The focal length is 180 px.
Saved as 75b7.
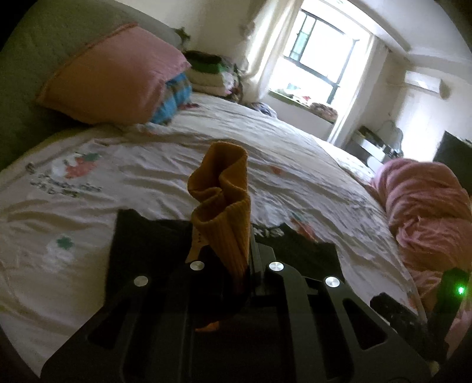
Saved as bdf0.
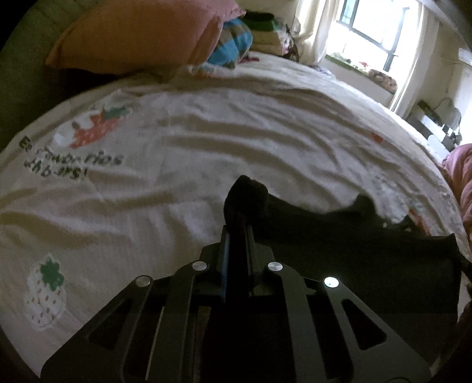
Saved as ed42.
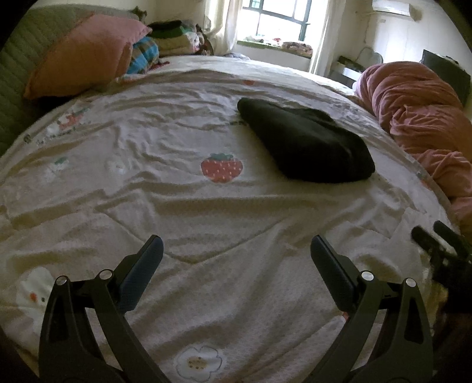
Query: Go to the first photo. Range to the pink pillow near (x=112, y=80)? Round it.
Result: Around 39 centimeters.
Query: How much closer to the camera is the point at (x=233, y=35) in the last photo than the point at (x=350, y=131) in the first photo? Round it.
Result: 65 centimeters.
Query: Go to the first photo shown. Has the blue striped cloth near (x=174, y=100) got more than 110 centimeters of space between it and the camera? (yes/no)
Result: No.
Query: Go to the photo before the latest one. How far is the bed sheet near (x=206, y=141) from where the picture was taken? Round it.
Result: Around 21 centimeters.
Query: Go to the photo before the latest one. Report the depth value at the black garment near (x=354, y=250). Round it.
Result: Around 13 centimeters.
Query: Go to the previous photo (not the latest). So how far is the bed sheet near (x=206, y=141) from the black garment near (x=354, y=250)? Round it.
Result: Around 20 centimeters.
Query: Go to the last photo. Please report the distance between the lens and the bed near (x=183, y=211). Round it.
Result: Around 17 centimeters.
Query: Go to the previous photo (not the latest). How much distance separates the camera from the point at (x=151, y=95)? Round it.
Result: Around 28 centimeters.
